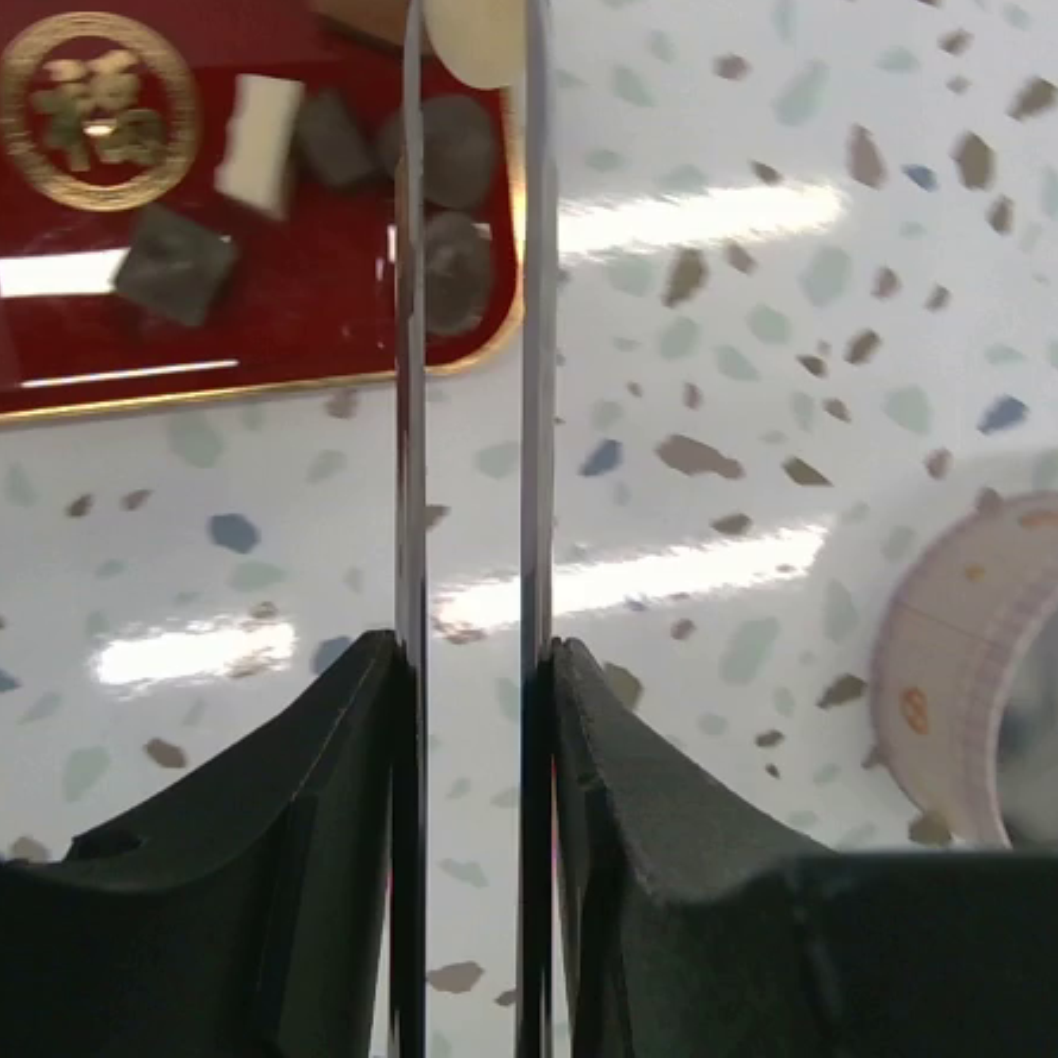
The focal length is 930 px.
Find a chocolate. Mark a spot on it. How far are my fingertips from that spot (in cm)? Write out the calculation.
Where the fingertips would meet: at (472, 648), depth ~ 14.8 cm
Chocolate: at (179, 262), depth ~ 25.7 cm
Ahead = object depth - fingertip depth = 25.7 - 14.8 = 10.9 cm
Right of the fingertips ~ -8.8 cm
Down from the fingertips ~ -8.9 cm
Distance = sqrt(ahead**2 + right**2 + down**2) = sqrt(10.9**2 + (-8.8)**2 + (-8.9)**2) = 16.6 cm
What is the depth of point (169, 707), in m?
0.29
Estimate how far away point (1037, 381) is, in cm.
33.0
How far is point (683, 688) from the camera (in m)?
0.32
